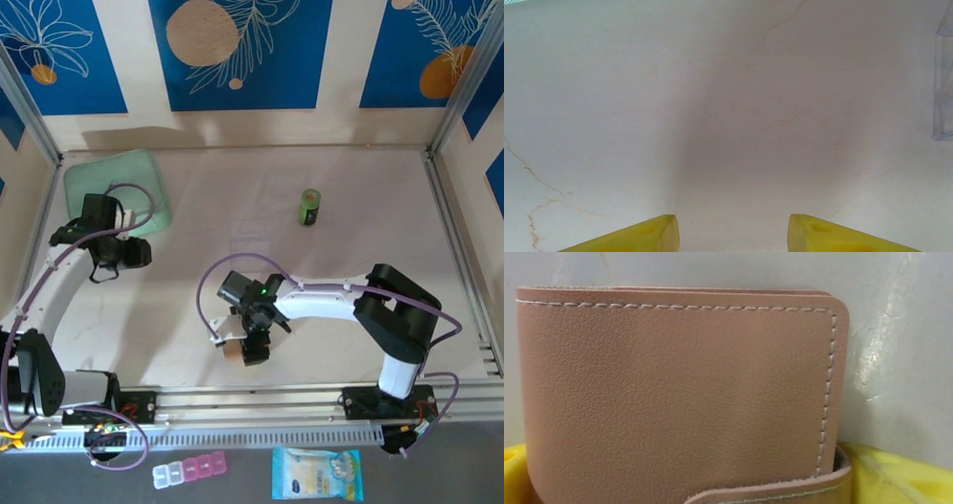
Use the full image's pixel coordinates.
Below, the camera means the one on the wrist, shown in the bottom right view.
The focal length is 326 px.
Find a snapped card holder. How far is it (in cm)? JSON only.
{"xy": [673, 400], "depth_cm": 6.6}
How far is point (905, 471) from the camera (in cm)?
7.2
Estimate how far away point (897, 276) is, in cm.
8.4
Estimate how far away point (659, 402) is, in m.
0.066
